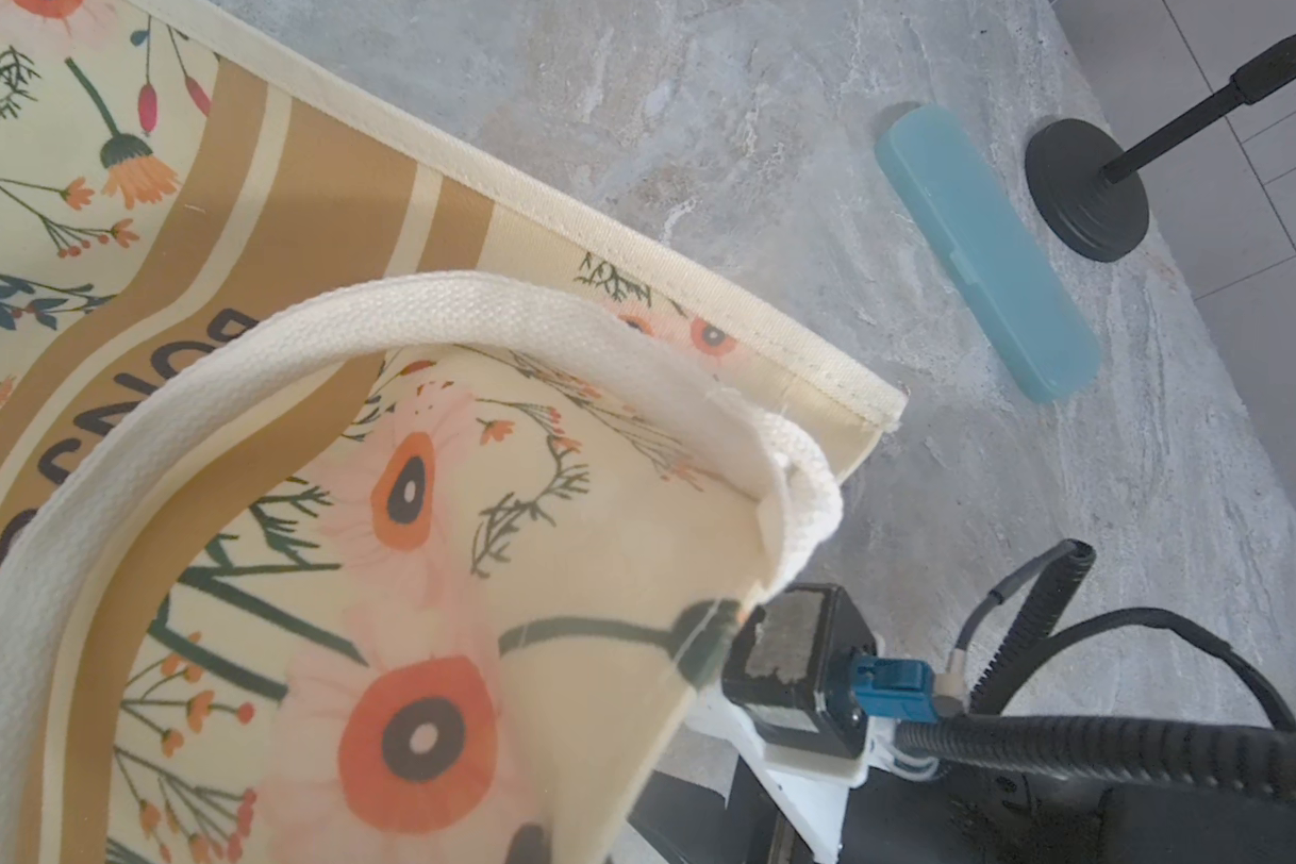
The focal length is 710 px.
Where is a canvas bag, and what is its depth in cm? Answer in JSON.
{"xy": [51, 177], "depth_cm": 29.0}
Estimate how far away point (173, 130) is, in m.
0.296
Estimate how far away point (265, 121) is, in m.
0.293
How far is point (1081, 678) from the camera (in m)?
0.443
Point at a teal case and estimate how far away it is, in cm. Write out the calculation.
Pixel: (945, 185)
Opposite edges: (904, 117), (1076, 390)
Size in pixels = √((1076 − 904)² + (390 − 117)²) = 323 px
Actual size ≈ 21.8 cm
Depth = focal length × actual size / size in pixels = 710 × 21.8 / 323 = 47.9 cm
